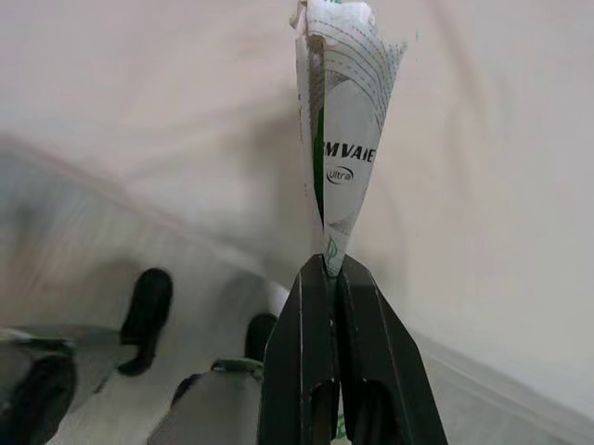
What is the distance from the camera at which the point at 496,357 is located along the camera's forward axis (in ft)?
0.826

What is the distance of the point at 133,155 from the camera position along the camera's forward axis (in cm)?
27.2

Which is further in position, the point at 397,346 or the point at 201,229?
the point at 201,229

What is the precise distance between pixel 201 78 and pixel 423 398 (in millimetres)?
255

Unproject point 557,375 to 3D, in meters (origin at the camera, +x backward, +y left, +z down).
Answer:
(-0.250, -0.173, 0.107)

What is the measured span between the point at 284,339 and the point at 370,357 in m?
0.016

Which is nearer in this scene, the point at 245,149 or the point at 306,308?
the point at 306,308

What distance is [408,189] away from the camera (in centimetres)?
25.5

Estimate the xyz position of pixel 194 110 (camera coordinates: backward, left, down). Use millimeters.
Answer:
(-265, 73, -75)

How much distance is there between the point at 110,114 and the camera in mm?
269

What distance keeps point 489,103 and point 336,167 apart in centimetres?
22.8

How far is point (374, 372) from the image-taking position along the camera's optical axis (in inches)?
2.56

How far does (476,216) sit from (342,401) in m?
0.216

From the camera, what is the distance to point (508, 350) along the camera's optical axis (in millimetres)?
251

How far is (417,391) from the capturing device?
0.064 m

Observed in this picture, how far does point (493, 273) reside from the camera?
0.824ft

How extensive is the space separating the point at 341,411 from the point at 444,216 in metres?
0.206

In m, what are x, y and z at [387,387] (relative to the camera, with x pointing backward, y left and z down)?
(-0.063, -0.015, 0.029)

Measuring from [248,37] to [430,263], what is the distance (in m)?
0.201

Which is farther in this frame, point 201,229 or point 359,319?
point 201,229

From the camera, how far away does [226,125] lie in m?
0.263
